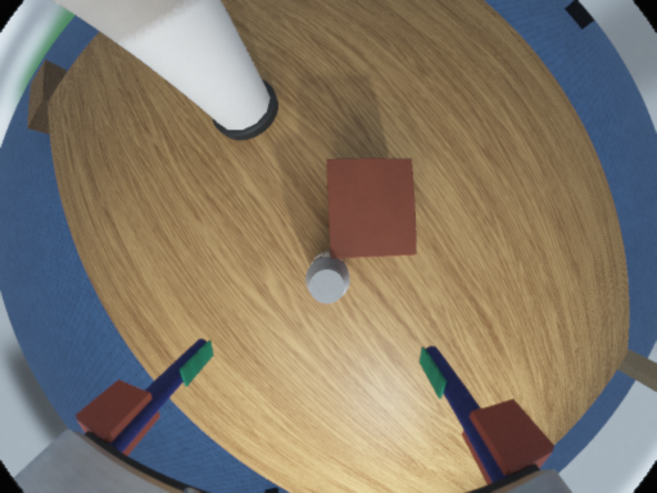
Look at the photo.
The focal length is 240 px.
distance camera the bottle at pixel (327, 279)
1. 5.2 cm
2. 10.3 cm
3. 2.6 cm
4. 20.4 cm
4

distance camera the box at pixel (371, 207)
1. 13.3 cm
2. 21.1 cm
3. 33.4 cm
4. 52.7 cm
2

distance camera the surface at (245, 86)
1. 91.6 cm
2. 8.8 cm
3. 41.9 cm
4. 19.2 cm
4

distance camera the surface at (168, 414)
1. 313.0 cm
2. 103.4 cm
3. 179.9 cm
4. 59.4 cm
2

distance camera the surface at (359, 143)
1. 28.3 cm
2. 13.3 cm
1

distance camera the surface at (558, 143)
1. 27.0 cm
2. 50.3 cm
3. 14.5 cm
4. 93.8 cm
1

